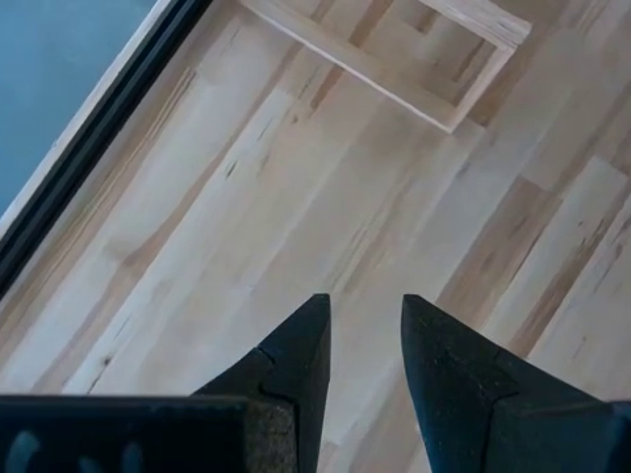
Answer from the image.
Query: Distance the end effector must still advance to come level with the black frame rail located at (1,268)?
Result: About 0.239 meters.
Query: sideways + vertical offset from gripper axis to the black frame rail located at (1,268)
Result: 0.299 meters to the left and 0.093 meters down.
